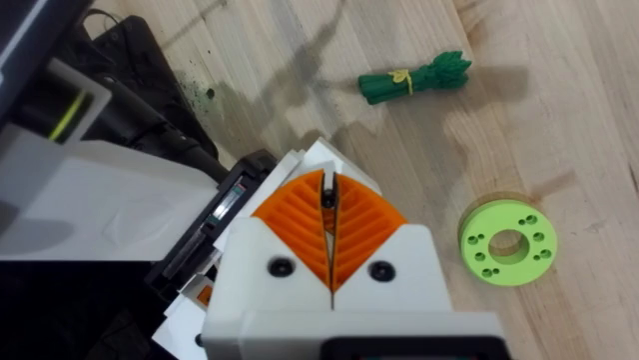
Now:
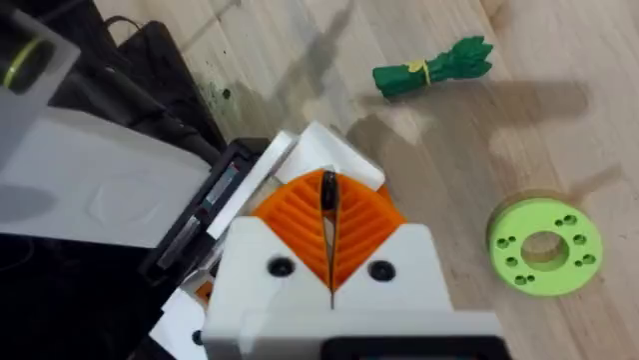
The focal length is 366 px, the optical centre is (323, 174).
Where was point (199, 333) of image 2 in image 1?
[199, 336]
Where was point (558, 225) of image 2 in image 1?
[521, 224]
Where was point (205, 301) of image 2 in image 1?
[206, 305]
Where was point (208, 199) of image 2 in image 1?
[214, 215]
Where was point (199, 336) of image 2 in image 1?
[199, 339]
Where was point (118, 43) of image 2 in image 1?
[93, 36]
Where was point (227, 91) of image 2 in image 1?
[211, 91]
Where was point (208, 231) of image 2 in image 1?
[214, 244]
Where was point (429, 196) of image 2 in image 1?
[407, 197]
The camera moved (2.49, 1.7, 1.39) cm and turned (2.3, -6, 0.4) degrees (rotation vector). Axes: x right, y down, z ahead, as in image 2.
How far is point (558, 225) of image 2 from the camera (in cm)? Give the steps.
Same point in image 1: (521, 224)
Lens distortion: small
With the camera's turn undone = (521, 224) rotated by (-2.3, 6, -0.4) degrees = (576, 241)
Parallax in x = 576 - 558 = 18 px
Pixels from centre = 576 - 323 = 253 px
Depth = (focal length * move right - pixels from centre * move ahead) / parallax = (366 * 2.49 - 253 * 1.39) / 18 = (911.34 - 351.67) / 18 = 559.67 / 18 = 31.1 cm
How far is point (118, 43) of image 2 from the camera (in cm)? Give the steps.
Same point in image 1: (93, 36)
Lens distortion: small
With the camera's turn undone = (93, 36) rotated by (-2.3, 6, -0.4) degrees = (145, 61)
Parallax in x = 145 - 118 = 27 px
Pixels from centre = 145 - 323 = -178 px
Depth = (focal length * move right - pixels from centre * move ahead) / parallax = (366 * 2.49 - (-178) * 1.39) / 27 = (911.34 - (-247.42)) / 27 = 1158.76 / 27 = 42.9 cm
